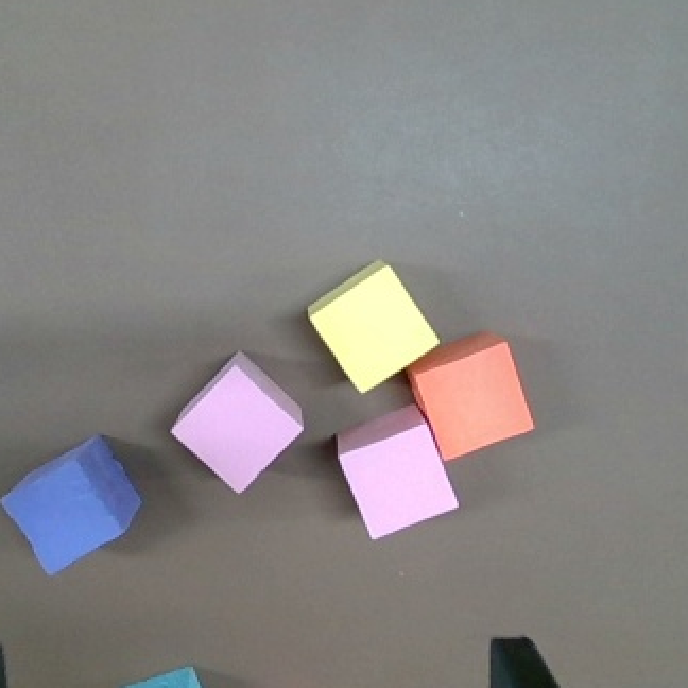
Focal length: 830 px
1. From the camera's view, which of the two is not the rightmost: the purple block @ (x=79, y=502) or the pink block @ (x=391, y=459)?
The purple block.
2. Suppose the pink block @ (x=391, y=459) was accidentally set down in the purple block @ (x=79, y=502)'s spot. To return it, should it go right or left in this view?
Right.
